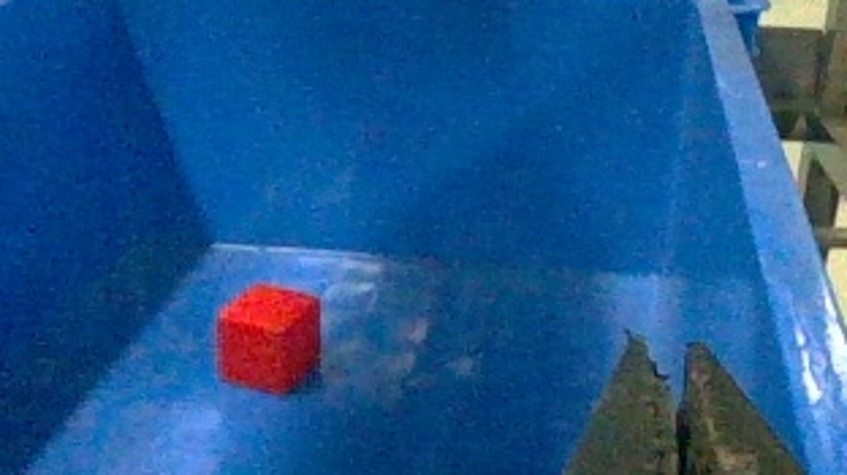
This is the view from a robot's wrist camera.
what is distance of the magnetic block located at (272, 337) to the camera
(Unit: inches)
19.8 in.
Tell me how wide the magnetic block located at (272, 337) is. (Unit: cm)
4.8 cm.
